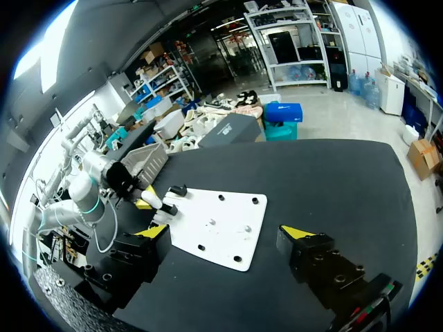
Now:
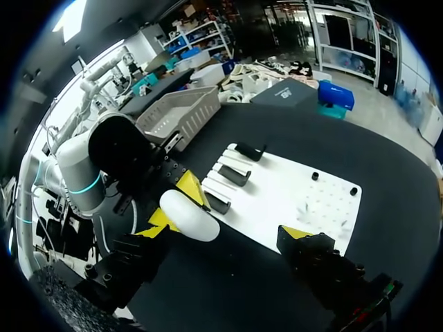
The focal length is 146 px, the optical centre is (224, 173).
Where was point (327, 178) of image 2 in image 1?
[229, 196]
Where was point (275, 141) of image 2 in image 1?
[198, 178]
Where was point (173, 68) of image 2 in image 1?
[141, 118]
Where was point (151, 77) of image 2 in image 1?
[121, 130]
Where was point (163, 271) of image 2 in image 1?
hidden
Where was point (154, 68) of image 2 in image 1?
[124, 119]
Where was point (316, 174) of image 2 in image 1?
[221, 196]
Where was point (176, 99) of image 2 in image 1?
[138, 155]
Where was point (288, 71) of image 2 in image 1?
[235, 105]
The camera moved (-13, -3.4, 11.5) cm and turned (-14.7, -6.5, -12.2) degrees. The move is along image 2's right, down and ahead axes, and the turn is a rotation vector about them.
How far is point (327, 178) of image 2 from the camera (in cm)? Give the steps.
In image 1: (229, 196)
Lens distortion: too large to triangulate
Depth ≈ 21.2 cm
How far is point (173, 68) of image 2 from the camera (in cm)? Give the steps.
In image 1: (141, 118)
Lens distortion: too large to triangulate
Depth ≈ 259.8 cm
